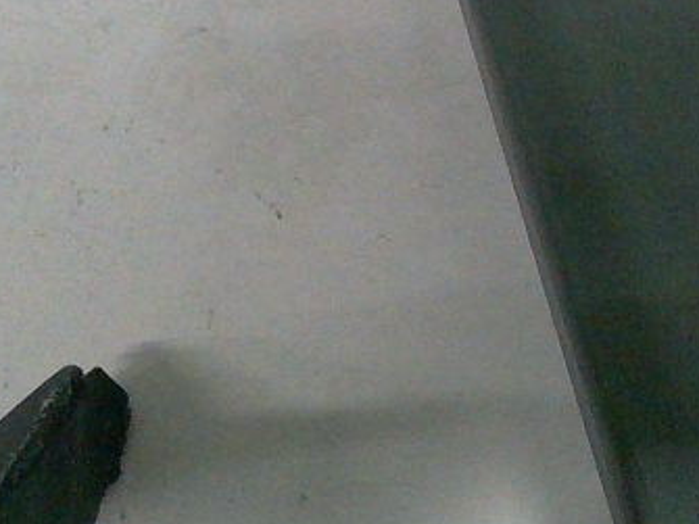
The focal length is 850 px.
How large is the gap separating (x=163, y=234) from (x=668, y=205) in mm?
72

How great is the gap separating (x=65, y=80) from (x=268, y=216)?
41 mm

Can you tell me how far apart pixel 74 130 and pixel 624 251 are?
0.083 metres

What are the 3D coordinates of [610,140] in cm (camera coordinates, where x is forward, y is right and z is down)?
(12.5, 3.9, -1.8)

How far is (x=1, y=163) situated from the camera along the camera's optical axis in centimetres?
12.4

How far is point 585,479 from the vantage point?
10.6cm

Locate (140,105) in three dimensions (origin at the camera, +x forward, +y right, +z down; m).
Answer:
(0.129, -0.032, -0.024)

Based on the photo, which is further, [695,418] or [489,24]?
[489,24]

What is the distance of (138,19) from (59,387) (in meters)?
0.071

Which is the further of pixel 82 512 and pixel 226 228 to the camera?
pixel 226 228

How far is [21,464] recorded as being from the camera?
0.082 m

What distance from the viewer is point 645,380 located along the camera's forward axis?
0.109m

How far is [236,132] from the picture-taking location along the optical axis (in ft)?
0.419

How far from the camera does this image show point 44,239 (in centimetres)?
11.9

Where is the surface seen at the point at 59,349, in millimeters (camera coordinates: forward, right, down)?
(112, -38, 11)

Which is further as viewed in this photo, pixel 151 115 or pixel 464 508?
pixel 151 115

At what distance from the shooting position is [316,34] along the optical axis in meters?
0.137

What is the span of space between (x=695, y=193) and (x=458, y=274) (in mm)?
37

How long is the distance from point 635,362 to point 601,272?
1.3 centimetres

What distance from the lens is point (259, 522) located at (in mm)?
105

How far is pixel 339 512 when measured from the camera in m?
0.105
